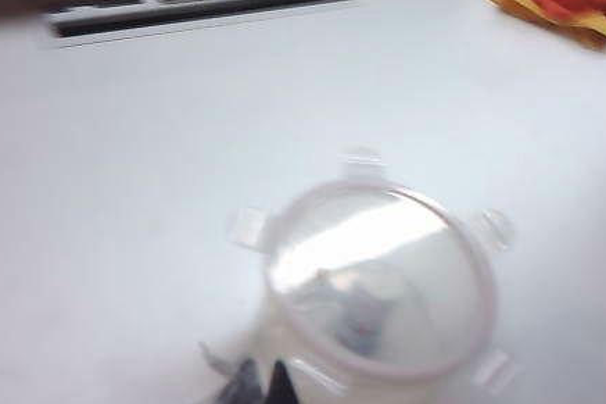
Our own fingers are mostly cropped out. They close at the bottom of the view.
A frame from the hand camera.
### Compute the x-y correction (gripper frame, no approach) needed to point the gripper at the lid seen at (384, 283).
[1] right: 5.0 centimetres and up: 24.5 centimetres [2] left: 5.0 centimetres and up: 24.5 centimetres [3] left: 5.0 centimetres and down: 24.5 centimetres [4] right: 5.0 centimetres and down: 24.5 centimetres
[4] right: 5.0 centimetres and down: 24.5 centimetres

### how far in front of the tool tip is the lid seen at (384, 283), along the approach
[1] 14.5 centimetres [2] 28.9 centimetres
[2] 28.9 centimetres

